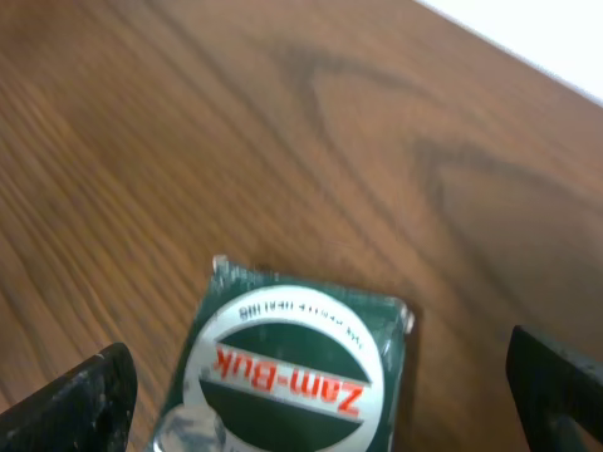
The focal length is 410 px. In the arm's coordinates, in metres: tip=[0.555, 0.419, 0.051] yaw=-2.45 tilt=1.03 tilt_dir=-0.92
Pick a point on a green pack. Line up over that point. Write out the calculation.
Green pack: pixel (290, 364)
Spot straight below the gripper: (304, 393)
Error right in the image ~ -0.004 m
Error up in the image ~ 0.007 m
Image right, in the arm's axes = (cos(yaw), sin(yaw)) = (cos(-2.45), sin(-2.45)) = (-0.770, -0.638)
Image up, in the arm's axes = (-sin(yaw), cos(yaw)) = (0.638, -0.770)
Move = error right * image right + error up * image up = -0.004 * (-0.770, -0.638) + 0.007 * (0.638, -0.770) = (0.008, -0.003) m
Target = tip + move = (0.555, 0.419) + (0.008, -0.003) = (0.563, 0.416) m
Distance to move = sqrt(0.008**2 + (-0.003)**2) = 0.009 m
Already lined up (within 0.02 m)? 0.009 < 0.02, so yes
